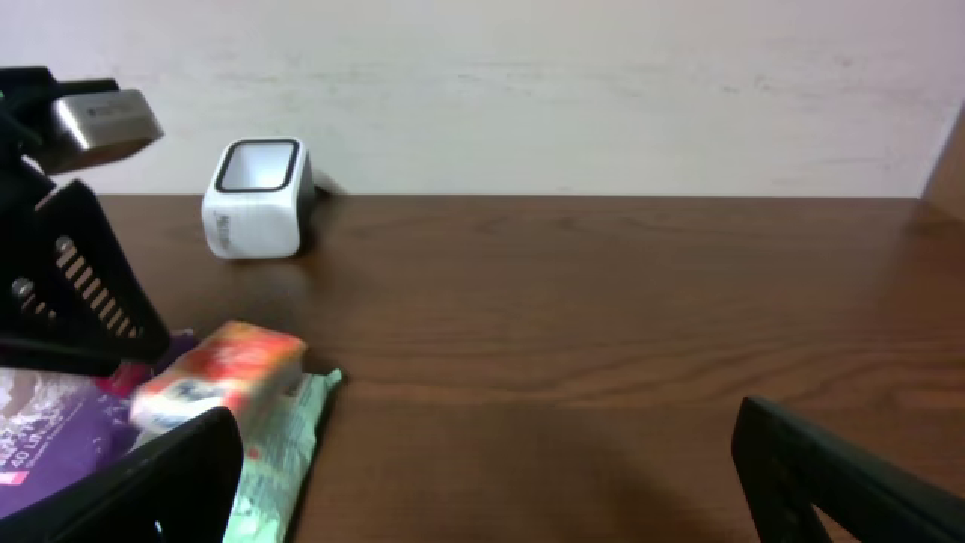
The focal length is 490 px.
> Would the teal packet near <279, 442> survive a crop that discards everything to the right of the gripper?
Yes.
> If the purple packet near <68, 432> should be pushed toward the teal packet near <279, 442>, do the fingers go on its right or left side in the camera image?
Left.
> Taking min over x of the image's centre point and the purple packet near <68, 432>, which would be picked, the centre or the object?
The object.
